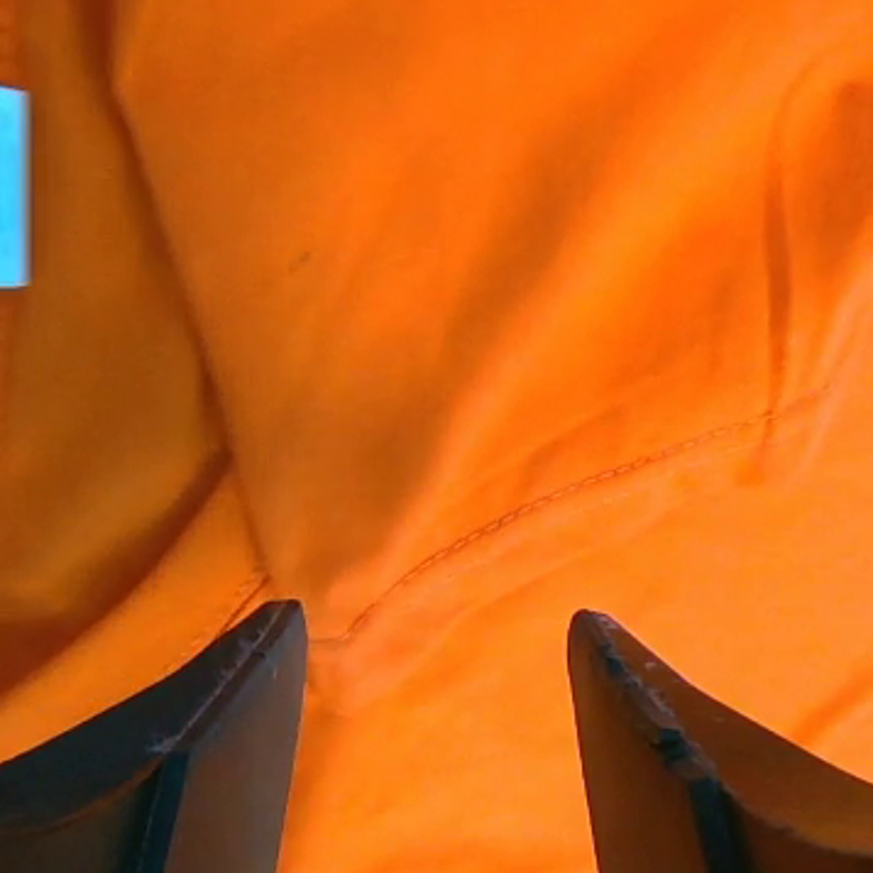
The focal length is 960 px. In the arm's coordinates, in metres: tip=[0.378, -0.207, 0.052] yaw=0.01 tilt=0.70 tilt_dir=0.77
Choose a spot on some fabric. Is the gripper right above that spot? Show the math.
Fabric: pixel (729, 287)
Where the gripper would land: (348, 562)
Error right in the picture ≈ 0.085 m
Error up in the picture ≈ 0.043 m
Picture right, in the arm's axes = (cos(yaw), sin(yaw)) = (cos(0.01), sin(0.01)) = (1.000, 0.010)
Picture up, in the arm's axes = (-sin(yaw), cos(yaw)) = (-0.010, 1.000)
Move = error right × picture right + error up × picture up = 0.085 × (1.000, 0.010) + 0.043 × (-0.010, 1.000) = (0.085, 0.044) m
New position = tip + move = (0.378, -0.207) + (0.085, 0.044) = (0.463, -0.163) m
Length of the move = √(0.085² + 0.044²) = 0.096 m
Lined up (within 0.02 m)? 0.096 ≥ 0.02, so no
